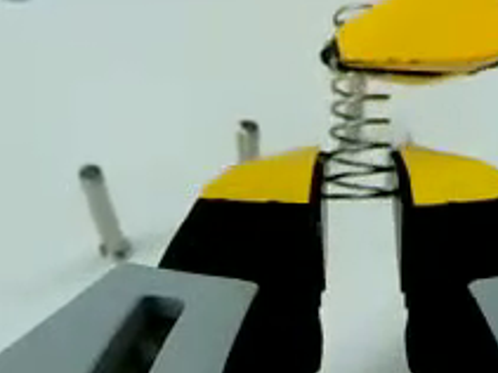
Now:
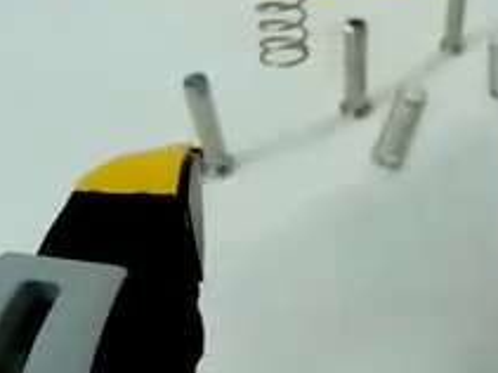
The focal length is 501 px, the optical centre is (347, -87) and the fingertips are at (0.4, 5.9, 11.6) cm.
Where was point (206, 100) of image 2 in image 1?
[100, 189]
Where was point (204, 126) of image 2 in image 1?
[99, 213]
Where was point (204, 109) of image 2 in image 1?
[98, 198]
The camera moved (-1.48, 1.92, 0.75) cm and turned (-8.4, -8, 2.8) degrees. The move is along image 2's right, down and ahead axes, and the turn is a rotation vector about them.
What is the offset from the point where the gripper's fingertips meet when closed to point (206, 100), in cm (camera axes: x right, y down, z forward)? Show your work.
Match in image 1: (100, 189)
Lens distortion: too large to triangulate
Depth by eye ≈ 19.7 cm
Right of the camera ≈ -6.0 cm
Down from the camera ≈ 8.0 cm
Offset = (right, down, depth) − fingertips = (-6.0, 8.0, 19.7) − (0.4, 5.9, 11.6) = (-6.4, 2.1, 8.1) cm
Between the fingers? no
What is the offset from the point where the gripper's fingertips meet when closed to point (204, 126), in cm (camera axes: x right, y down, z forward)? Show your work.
Match in image 1: (99, 213)
Lens distortion: too large to triangulate
Depth by eye ≈ 20.0 cm
Right of the camera ≈ -6.3 cm
Down from the camera ≈ 9.4 cm
Offset = (right, down, depth) − fingertips = (-6.3, 9.4, 20.0) − (0.4, 5.9, 11.6) = (-6.7, 3.5, 8.4) cm
Between the fingers? no
